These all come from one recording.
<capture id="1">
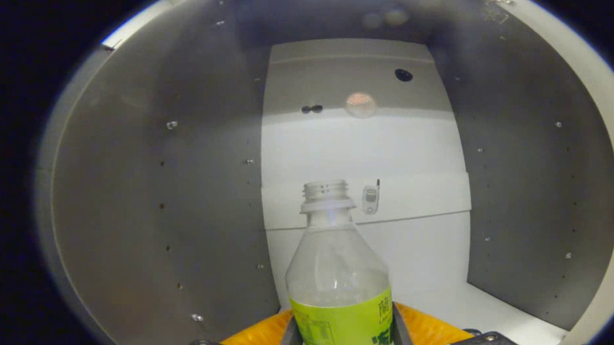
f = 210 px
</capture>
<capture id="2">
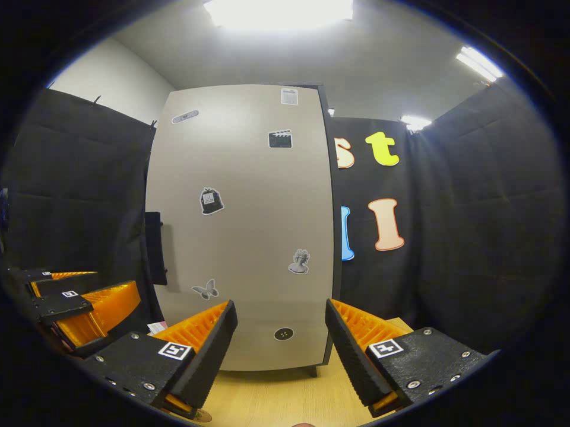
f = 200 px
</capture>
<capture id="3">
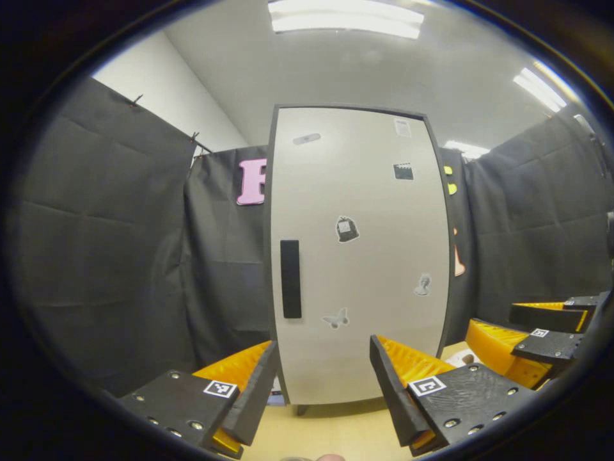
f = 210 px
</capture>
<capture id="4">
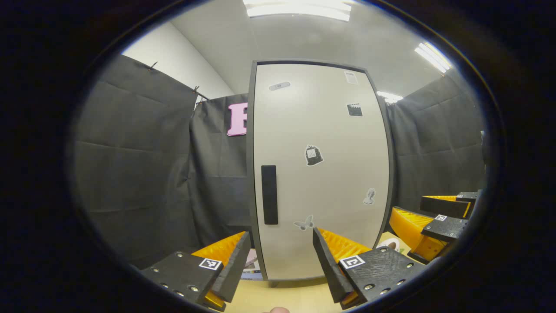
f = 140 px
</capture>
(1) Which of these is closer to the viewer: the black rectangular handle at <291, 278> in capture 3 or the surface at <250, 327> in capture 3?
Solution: For the black rectangular handle at <291, 278> in capture 3 versus the surface at <250, 327> in capture 3, closer to the camera is the black rectangular handle at <291, 278> in capture 3.
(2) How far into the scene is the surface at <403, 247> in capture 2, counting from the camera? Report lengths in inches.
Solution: Measured from the camera, the surface at <403, 247> in capture 2 is 30.9 inches away.
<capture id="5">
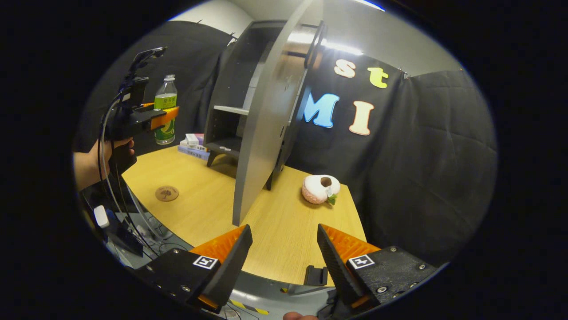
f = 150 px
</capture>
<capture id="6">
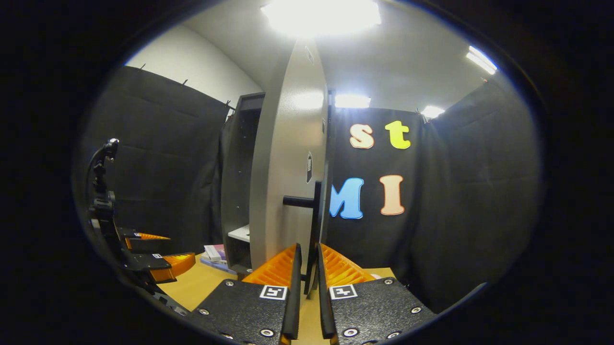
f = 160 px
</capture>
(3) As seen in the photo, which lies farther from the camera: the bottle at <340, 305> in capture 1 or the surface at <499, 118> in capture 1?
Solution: Of the pair the bottle at <340, 305> in capture 1 and the surface at <499, 118> in capture 1, the one farther out is the surface at <499, 118> in capture 1.
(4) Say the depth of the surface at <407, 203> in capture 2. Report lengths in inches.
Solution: The surface at <407, 203> in capture 2 has a depth from the camera of 32.5 inches.
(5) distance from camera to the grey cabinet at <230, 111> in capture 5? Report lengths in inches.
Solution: Along the camera's viewing axis, the grey cabinet at <230, 111> in capture 5 is 20.1 inches out.
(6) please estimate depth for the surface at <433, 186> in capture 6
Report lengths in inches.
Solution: Along the camera's viewing axis, the surface at <433, 186> in capture 6 is 27.1 inches out.
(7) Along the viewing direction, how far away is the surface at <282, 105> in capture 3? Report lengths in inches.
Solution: The distance between the lens and the surface at <282, 105> in capture 3 is 17.5 inches.
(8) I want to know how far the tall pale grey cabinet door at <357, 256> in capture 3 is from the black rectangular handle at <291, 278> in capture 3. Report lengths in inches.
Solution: In the real scene, the tall pale grey cabinet door at <357, 256> in capture 3 and the black rectangular handle at <291, 278> in capture 3 are separated by 5.3 inches, point to point.
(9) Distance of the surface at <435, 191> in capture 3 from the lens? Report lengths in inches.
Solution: Measured from the camera, the surface at <435, 191> in capture 3 is 15.4 inches away.
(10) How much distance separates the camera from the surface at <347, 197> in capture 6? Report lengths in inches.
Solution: From the lens, the surface at <347, 197> in capture 6 is about 35.0 inches away.
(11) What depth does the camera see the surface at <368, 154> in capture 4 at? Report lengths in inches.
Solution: The distance from the camera to the surface at <368, 154> in capture 4 is 12.6 inches.
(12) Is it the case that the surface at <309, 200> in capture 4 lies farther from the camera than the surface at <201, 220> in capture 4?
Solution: No
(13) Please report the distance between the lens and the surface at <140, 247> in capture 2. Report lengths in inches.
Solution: The distance from the camera to the surface at <140, 247> in capture 2 comes out to 29.3 inches.
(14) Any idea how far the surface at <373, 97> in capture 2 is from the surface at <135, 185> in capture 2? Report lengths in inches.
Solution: distance from the surface at <373, 97> in capture 2 to the surface at <135, 185> in capture 2 is roughly 76.8 inches
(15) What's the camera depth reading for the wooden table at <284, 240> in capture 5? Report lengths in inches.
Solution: The distance from the camera to the wooden table at <284, 240> in capture 5 comes out to 13.6 inches.
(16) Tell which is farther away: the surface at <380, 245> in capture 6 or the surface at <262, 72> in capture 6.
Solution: Checking the surface at <380, 245> in capture 6 against the surface at <262, 72> in capture 6, the farther from the camera turns out to be the surface at <262, 72> in capture 6.
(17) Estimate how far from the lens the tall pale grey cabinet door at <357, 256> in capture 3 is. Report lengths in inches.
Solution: The tall pale grey cabinet door at <357, 256> in capture 3 has a depth from the camera of 14.8 inches.
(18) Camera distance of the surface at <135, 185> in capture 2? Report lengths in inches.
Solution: The distance between the lens and the surface at <135, 185> in capture 2 is 30.8 inches.
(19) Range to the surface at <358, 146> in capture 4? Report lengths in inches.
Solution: The range from the camera to the surface at <358, 146> in capture 4 is 12.7 inches.
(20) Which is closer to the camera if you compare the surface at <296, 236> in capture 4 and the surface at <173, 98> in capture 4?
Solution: Of the surface at <296, 236> in capture 4 and the surface at <173, 98> in capture 4, the one in front from the camera's view is the surface at <296, 236> in capture 4.
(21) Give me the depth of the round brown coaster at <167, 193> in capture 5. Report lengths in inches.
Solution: By my estimate, the round brown coaster at <167, 193> in capture 5 is 13.9 inches from the camera.
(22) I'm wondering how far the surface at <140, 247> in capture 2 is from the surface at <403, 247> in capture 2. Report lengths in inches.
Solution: The 3D distance between the surface at <403, 247> in capture 2 and the surface at <140, 247> in capture 2 comes to 51.8 inches.
